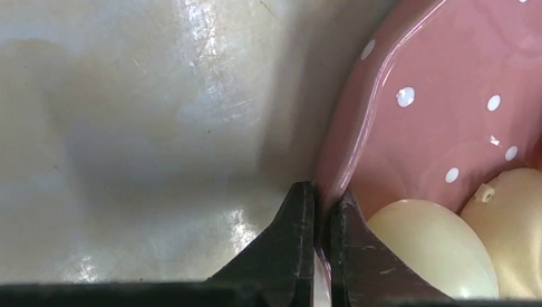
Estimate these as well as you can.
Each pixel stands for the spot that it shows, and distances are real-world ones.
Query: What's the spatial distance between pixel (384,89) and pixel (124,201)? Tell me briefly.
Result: About 7.7 cm.
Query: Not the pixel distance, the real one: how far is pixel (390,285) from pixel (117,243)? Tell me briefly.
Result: Estimated: 7.6 cm.
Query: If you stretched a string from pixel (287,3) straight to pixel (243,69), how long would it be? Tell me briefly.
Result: ~2.0 cm
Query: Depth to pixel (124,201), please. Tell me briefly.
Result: 12.3 cm, roughly.
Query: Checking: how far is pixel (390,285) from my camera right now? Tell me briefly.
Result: Roughly 7.7 cm.
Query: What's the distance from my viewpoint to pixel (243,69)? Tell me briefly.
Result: About 12.5 cm.
